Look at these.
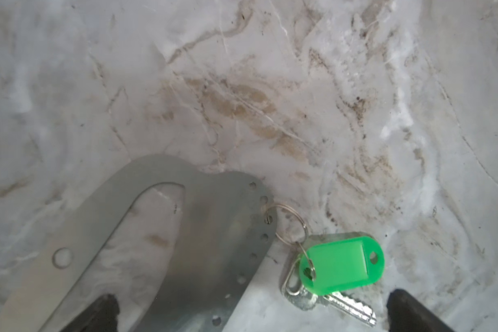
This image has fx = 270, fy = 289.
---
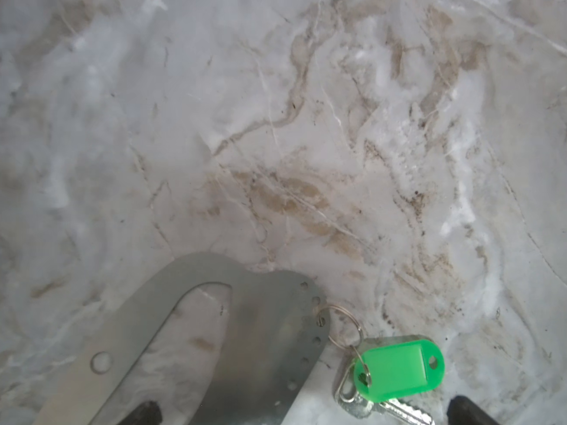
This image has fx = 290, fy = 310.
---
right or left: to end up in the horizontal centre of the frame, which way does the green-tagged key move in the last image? left
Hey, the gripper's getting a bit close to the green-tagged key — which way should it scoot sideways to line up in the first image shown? right
